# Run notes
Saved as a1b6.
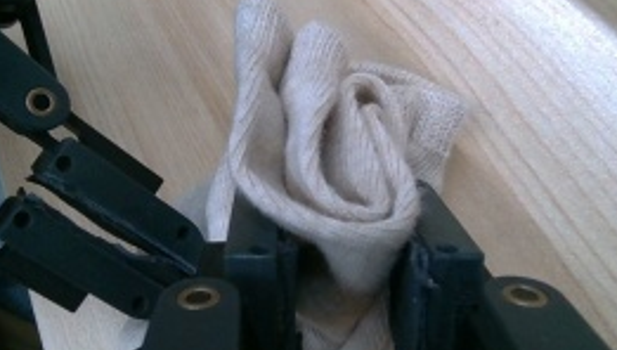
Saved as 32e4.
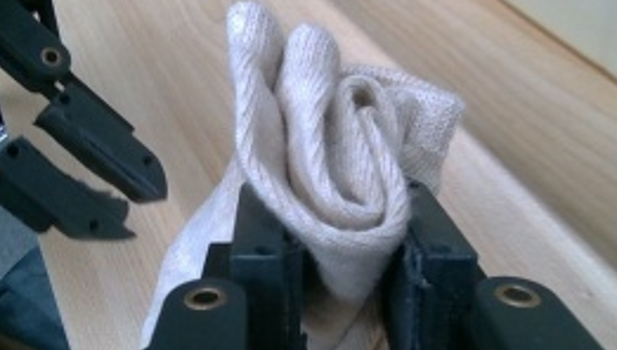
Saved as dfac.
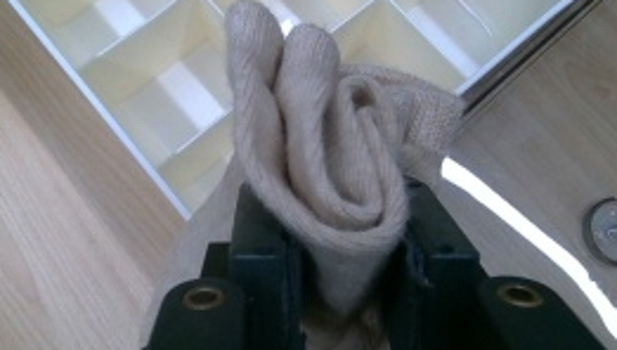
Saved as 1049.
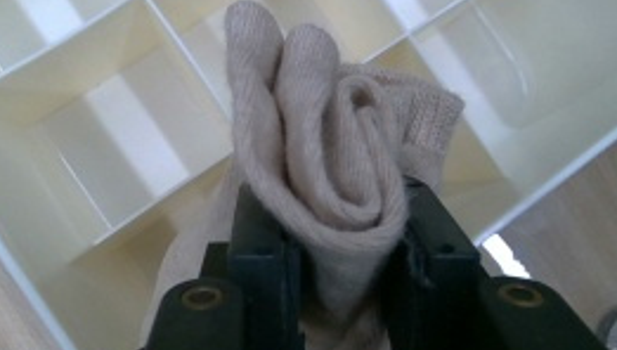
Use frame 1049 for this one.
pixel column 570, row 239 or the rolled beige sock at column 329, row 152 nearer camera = The rolled beige sock at column 329, row 152.
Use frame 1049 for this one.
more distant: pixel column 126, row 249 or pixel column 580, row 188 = Pixel column 580, row 188.
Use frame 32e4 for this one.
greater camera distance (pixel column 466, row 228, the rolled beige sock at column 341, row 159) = Pixel column 466, row 228.
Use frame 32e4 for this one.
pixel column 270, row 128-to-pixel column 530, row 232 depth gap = 7.6cm.
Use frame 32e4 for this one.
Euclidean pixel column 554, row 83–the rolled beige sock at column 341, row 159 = 12.3cm.
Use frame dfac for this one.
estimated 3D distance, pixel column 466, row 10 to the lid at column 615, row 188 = 12.2cm.
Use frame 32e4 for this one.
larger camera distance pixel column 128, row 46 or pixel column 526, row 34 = Pixel column 128, row 46.
